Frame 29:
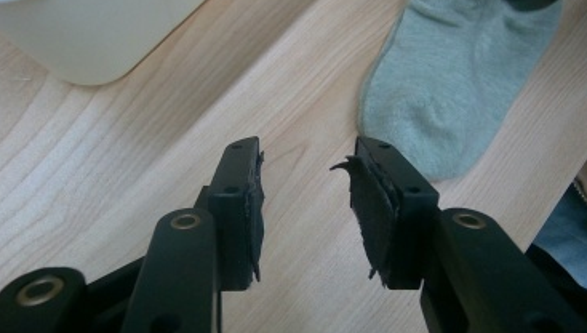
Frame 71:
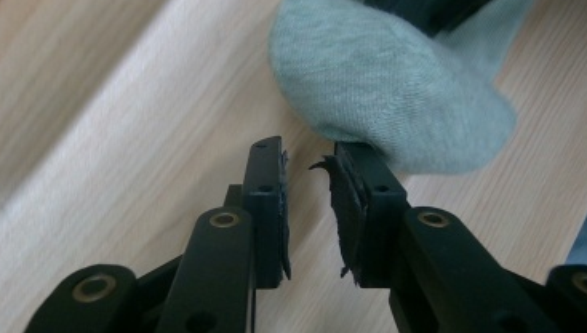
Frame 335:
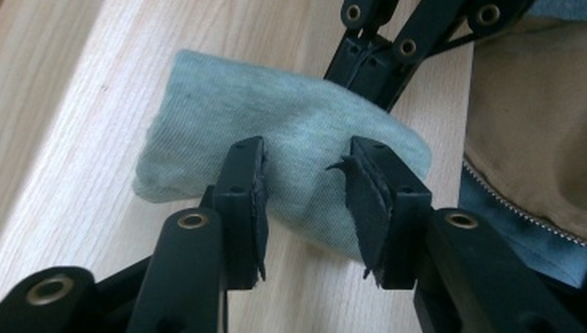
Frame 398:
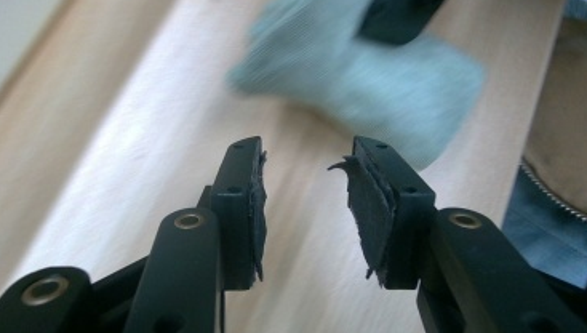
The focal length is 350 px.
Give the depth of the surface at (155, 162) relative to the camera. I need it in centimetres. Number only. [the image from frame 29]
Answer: 17
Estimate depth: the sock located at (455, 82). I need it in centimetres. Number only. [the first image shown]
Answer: 17
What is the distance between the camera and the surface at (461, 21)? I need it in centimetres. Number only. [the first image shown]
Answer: 20
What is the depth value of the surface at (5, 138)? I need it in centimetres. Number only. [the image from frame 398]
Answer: 14
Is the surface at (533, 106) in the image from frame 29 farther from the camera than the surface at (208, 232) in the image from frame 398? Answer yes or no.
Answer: yes
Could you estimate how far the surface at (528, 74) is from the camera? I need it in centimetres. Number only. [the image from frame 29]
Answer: 21
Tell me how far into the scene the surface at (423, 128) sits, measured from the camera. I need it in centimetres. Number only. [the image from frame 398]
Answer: 12
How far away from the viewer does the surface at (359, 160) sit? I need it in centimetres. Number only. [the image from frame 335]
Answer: 9
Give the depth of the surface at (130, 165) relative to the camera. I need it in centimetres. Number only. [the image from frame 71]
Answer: 11
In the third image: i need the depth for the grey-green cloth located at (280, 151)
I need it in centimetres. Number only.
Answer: 9
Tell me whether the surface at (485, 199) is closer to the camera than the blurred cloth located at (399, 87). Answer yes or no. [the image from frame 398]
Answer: no
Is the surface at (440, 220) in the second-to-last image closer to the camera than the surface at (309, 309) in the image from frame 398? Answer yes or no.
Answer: yes
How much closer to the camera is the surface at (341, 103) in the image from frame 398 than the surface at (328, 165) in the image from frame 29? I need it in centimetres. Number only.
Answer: 6
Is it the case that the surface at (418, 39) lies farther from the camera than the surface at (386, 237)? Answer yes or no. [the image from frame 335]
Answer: yes
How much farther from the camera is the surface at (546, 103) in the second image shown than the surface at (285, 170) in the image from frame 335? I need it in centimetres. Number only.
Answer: 5
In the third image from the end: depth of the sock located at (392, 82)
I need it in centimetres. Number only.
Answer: 9
